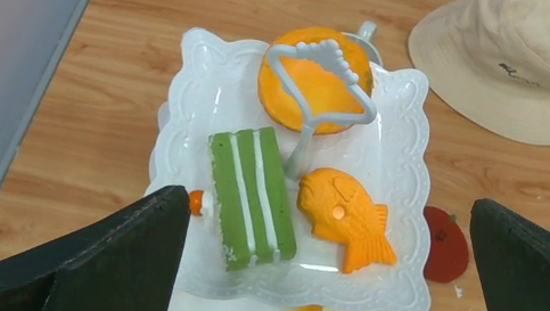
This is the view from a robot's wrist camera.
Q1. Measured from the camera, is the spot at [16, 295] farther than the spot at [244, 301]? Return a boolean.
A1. False

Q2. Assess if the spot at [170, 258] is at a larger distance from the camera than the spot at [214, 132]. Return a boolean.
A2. False

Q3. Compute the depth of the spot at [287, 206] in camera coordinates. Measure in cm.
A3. 23.5 cm.

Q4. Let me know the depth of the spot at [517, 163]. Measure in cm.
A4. 56.3 cm.

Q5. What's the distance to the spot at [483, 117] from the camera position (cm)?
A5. 58.1 cm.

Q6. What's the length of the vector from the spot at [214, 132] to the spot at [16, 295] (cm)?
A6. 19.9 cm.

